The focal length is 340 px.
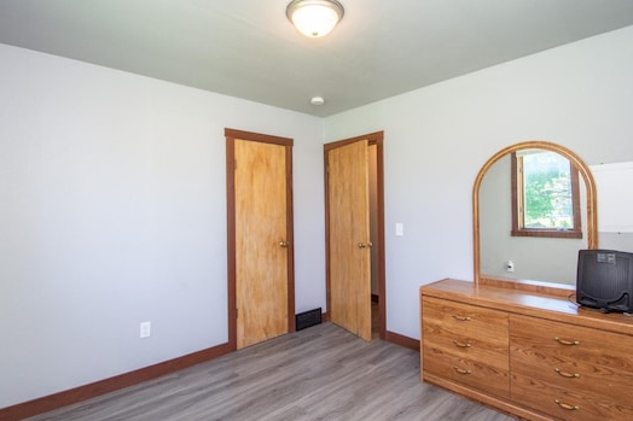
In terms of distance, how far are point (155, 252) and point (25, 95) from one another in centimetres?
140

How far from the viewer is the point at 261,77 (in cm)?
284

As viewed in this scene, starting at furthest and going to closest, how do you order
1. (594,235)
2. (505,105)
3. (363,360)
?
(363,360) > (505,105) > (594,235)

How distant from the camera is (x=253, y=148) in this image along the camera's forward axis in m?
3.48

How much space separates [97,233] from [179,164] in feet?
2.72

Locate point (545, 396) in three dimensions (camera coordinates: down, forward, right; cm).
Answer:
(112, 208, 139)

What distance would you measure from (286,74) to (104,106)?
1425 mm

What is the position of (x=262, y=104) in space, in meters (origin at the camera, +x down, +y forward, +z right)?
(-1.12, 3.57, -0.56)

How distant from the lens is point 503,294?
95.9 inches

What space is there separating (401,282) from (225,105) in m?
2.44

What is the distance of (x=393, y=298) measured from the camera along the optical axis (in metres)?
3.47

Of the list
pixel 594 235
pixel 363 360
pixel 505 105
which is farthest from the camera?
pixel 363 360

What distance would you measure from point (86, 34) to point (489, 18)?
8.05ft

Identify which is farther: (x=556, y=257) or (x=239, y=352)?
(x=239, y=352)

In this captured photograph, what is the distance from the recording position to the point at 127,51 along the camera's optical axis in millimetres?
2348

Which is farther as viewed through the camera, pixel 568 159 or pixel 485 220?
pixel 485 220

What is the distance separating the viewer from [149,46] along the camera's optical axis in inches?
89.7

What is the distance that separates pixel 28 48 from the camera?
2.32m

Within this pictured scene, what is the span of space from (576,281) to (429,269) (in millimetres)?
1185

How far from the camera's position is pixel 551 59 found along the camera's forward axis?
236cm

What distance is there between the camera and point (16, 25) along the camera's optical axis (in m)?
2.03

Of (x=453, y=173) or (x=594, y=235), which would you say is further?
(x=453, y=173)

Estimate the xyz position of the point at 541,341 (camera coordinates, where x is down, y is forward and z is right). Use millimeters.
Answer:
(800, 2087, 1376)
